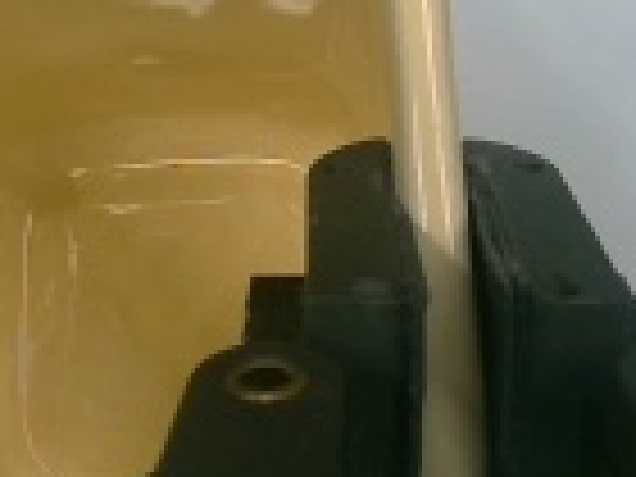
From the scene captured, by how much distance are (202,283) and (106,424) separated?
0.102ft

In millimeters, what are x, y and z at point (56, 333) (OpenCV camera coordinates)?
(-49, 18, 188)

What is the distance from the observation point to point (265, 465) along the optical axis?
62 millimetres

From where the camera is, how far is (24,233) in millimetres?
187

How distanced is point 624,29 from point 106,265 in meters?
0.140

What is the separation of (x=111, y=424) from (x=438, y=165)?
0.116 meters

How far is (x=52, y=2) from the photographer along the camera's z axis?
0.464 feet

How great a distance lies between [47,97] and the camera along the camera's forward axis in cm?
17.3

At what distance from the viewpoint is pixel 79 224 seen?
0.624 feet

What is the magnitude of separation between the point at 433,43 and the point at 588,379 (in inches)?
1.36

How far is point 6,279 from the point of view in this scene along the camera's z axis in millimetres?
185

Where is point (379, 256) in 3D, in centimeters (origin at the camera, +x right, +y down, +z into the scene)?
(0.5, 0.1, 8.2)

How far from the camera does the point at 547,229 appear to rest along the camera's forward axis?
0.085m

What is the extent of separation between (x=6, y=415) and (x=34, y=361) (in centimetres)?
1.1

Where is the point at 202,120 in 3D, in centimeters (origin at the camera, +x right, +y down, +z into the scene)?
(-2.2, -2.2, 18.6)

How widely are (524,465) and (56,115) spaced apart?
0.126 meters

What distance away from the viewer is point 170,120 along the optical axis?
186mm

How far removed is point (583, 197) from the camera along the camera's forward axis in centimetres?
23.4
